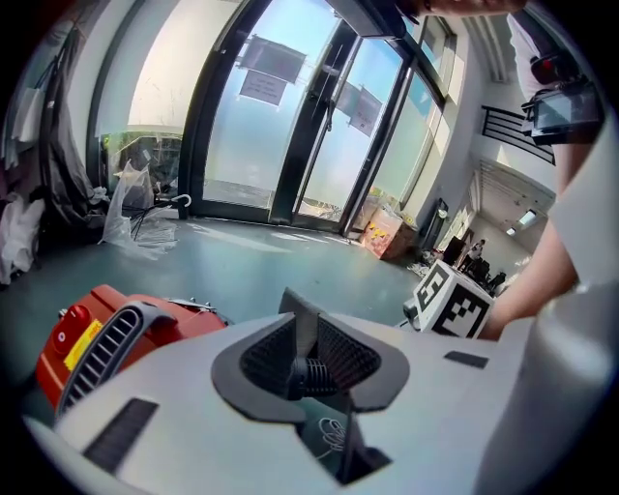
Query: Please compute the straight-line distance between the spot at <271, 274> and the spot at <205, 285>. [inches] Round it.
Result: 13 in
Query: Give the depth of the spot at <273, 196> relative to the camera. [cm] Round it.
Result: 119 cm
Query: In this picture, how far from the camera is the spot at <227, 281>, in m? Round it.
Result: 0.64 m
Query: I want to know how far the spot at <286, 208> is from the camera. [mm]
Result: 1290 mm
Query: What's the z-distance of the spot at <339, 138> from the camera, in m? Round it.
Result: 1.10 m
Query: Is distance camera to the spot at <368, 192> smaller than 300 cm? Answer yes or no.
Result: yes
